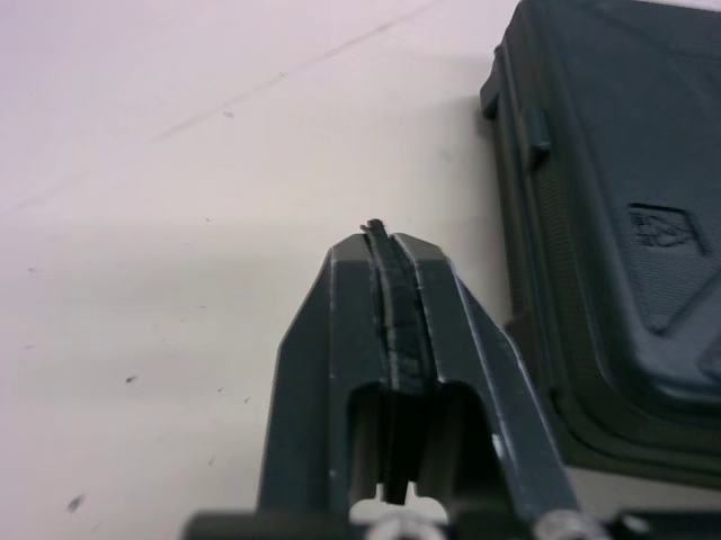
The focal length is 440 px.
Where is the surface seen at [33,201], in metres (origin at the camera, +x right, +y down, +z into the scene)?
(-0.115, -0.024, 0.156)

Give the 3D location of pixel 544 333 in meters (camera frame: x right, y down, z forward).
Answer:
(0.055, 0.019, 0.131)

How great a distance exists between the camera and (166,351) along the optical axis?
122 millimetres

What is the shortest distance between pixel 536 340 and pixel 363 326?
3.54 inches

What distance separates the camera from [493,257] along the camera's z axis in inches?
6.72

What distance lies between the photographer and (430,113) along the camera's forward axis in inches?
8.20

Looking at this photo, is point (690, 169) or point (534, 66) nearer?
point (690, 169)

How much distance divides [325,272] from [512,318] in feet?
0.32

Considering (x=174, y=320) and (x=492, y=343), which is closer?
(x=492, y=343)

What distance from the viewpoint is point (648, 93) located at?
0.16 metres

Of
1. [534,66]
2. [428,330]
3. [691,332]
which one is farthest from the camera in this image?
[534,66]

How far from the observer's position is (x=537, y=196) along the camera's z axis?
152 mm

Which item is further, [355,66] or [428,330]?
[355,66]

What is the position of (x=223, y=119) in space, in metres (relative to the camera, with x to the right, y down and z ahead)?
(-0.058, -0.064, 0.188)

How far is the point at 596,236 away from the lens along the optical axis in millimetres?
124

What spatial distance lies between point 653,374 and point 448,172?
116mm

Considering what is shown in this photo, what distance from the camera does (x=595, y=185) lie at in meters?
0.13

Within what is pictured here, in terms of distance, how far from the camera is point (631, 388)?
9.9 centimetres

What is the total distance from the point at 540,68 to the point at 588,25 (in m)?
0.04

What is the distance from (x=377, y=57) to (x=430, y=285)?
7.85 inches

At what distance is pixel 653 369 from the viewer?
3.84 inches

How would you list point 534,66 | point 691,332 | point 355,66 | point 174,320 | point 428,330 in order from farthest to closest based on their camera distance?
1. point 355,66
2. point 534,66
3. point 174,320
4. point 691,332
5. point 428,330

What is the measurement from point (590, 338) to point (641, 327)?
0.01 meters
